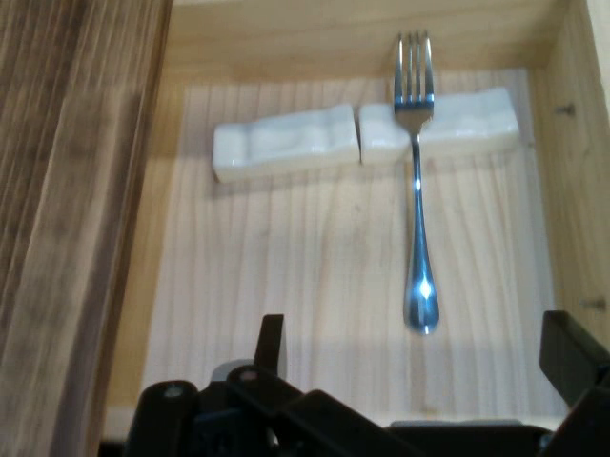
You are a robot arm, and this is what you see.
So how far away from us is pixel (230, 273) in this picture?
~39 centimeters.

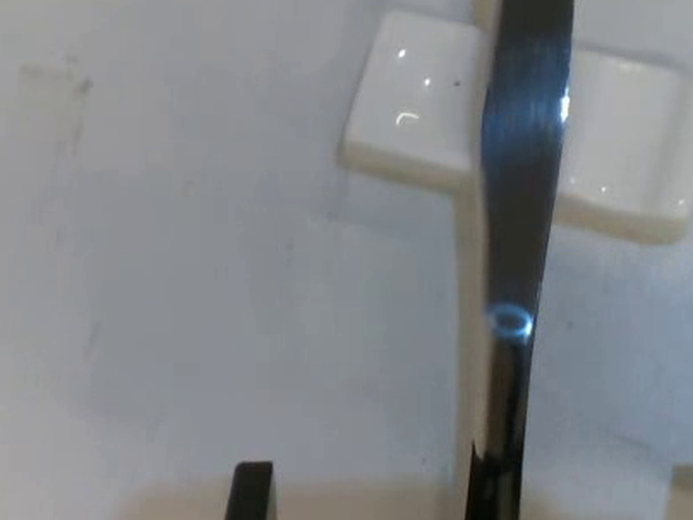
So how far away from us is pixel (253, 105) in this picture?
~25 centimeters.

